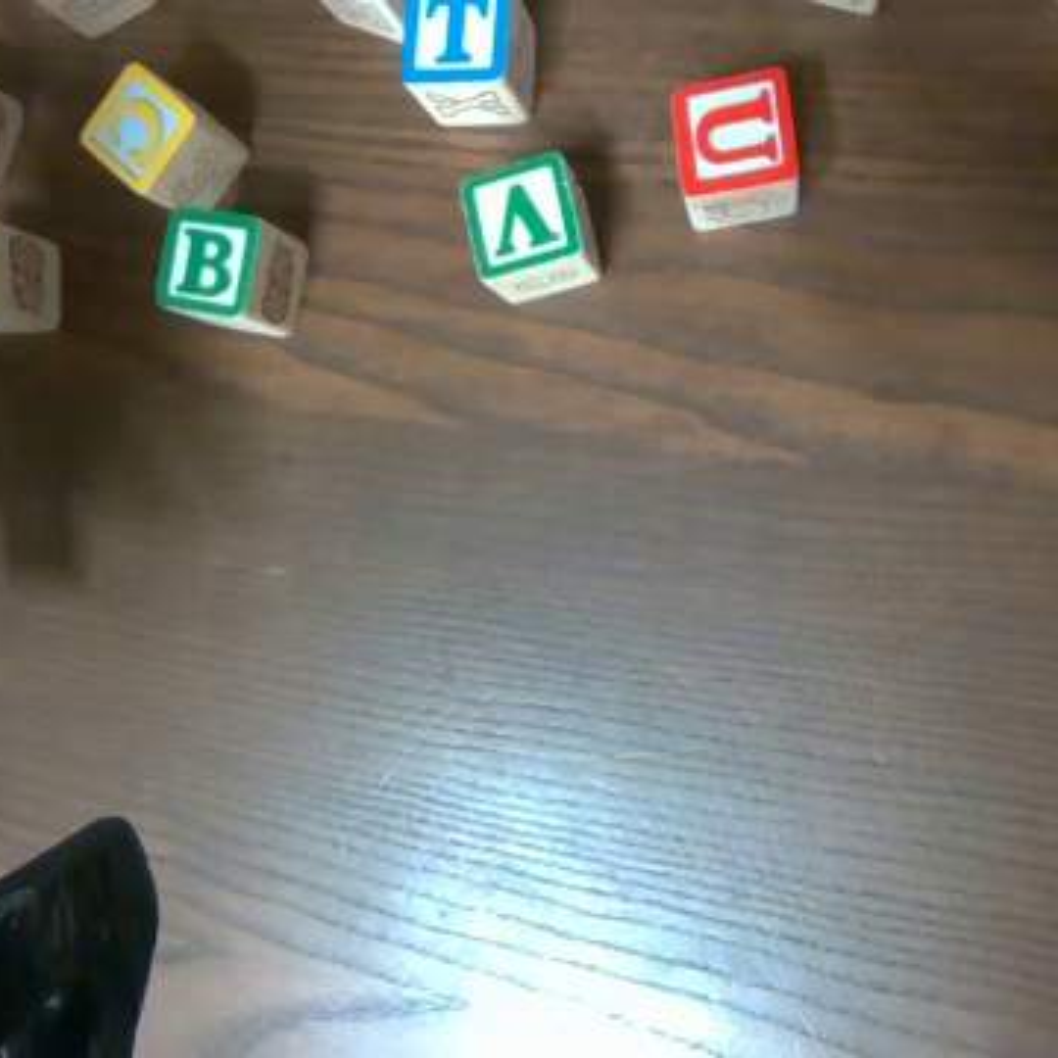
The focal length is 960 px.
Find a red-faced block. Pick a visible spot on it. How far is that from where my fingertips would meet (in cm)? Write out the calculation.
Where the fingertips would meet: at (579, 874), depth ≈ 9.5 cm
Red-faced block: at (730, 116), depth ≈ 24.6 cm
Forward = object depth − fingertip depth = 24.6 − 9.5 = 15.1 cm
Right of the fingertips ≈ 3.9 cm
Down from the fingertips ≈ -14.0 cm
Distance = √(forward² + right² + down²) = √(15.1² + 3.9² + (-14.0)²) = 21.0 cm
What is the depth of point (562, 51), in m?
0.29
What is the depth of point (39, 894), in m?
0.08
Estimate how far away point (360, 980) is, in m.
0.30
